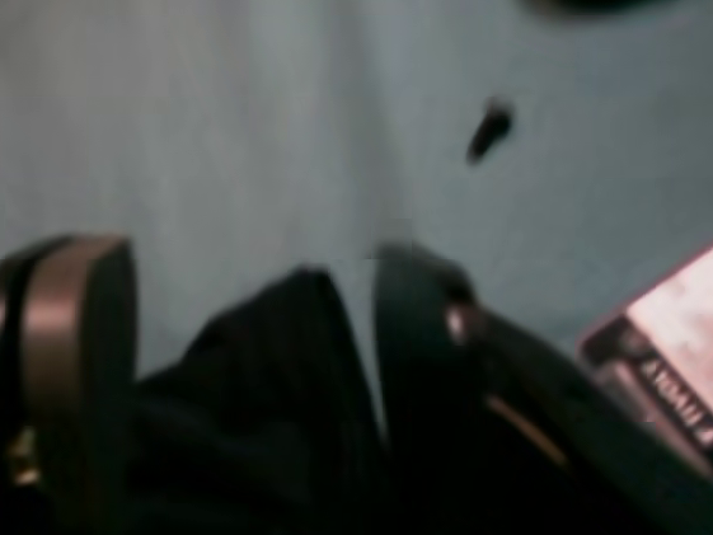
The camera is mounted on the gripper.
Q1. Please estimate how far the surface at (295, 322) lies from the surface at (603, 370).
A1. 80mm

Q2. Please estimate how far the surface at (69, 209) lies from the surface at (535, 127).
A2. 189mm

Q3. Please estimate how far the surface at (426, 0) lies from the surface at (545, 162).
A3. 69mm

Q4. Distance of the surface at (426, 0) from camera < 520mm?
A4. Yep

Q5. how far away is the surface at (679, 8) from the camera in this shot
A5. 196mm

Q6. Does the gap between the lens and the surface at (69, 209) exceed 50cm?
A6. Nope

